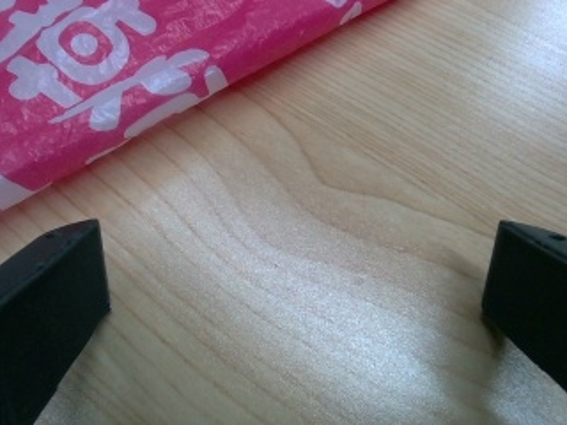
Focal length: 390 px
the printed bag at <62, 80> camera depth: 12 cm
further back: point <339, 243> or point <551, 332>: point <339, 243>
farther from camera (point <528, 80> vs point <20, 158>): point <528, 80>
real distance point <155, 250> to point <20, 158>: 5 cm
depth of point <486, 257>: 11 cm
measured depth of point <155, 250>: 11 cm
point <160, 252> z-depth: 11 cm
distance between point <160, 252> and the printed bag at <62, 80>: 7 cm
